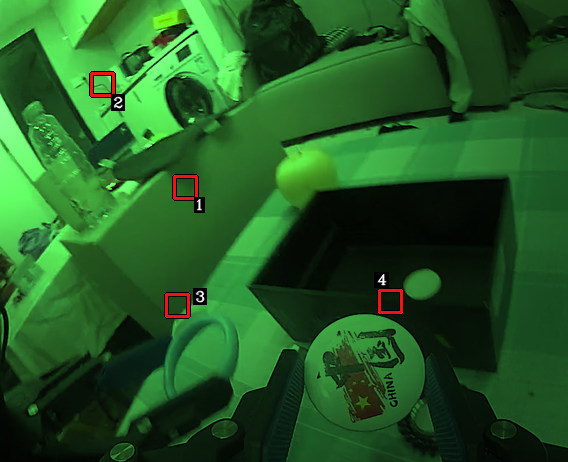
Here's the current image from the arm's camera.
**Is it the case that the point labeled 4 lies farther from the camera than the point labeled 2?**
No

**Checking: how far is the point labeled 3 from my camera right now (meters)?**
0.489 m

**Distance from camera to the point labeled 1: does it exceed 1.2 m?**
No

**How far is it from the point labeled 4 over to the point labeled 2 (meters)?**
3.669 m

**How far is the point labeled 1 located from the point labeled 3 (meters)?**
0.164 m

